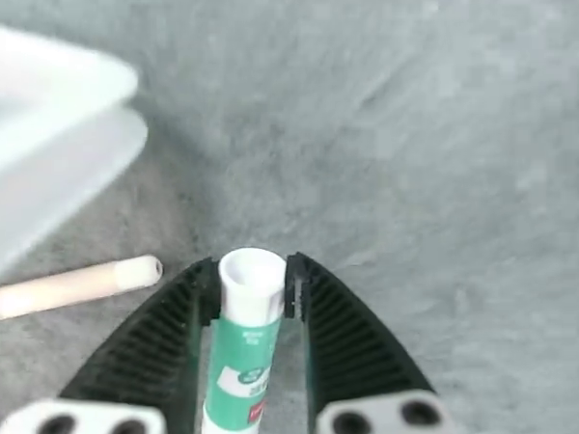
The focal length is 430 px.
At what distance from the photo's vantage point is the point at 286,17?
0.138 metres

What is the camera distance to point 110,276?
16.2 centimetres

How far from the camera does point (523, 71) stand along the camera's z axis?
0.459 ft

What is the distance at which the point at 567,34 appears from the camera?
0.446 ft

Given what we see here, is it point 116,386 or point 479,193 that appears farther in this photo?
point 479,193

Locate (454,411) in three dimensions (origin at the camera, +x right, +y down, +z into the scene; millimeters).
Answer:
(69, 81, 182)

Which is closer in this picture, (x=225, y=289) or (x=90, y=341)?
(x=225, y=289)

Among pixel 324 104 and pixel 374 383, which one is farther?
pixel 324 104

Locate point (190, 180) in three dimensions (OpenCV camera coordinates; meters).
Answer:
(-0.035, -0.013, 0.156)

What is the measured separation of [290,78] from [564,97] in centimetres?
8.9

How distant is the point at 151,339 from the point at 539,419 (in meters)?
0.169

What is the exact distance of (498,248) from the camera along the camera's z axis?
0.520ft

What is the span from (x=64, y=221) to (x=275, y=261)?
0.085 meters

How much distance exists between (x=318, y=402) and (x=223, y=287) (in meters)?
0.050

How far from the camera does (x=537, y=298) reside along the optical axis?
0.539 ft

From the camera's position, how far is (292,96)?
14.5 cm

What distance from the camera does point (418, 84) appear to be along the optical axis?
0.142 m

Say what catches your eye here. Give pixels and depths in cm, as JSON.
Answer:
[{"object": "glue stick", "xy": [247, 360], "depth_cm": 12.9}]
